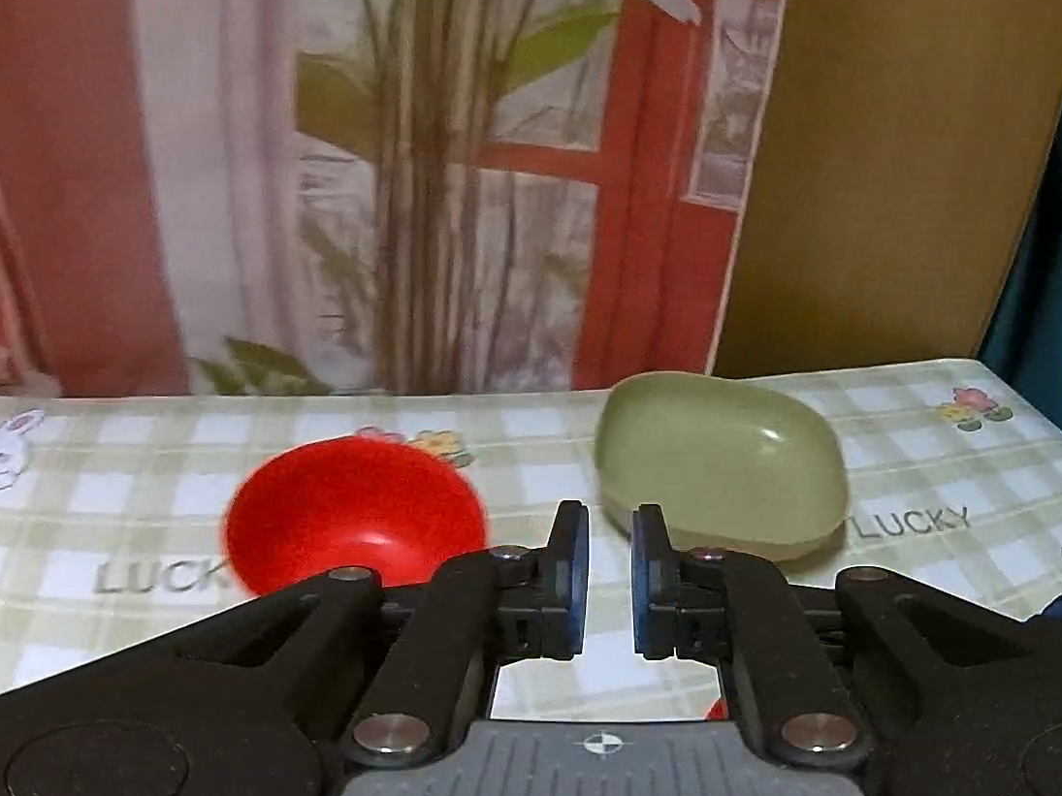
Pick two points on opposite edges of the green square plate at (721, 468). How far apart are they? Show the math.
Real size ≈ 14.9 cm
Opposite edges: (594, 444), (849, 488)
Size in the image = sqrt((849 - 594)^2 + (488 - 444)^2) = 259 px
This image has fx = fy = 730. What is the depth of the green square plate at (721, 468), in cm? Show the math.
Distance = focal length * real size / size in the image = 730 * 14.9 / 259 = 42.0 cm
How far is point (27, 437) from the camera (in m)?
0.35
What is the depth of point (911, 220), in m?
0.56
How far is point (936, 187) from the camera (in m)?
0.55
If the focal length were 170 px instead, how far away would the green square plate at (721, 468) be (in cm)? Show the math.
Distance = focal length * real size / size in the image = 170 * 14.9 / 259 = 9.8 cm
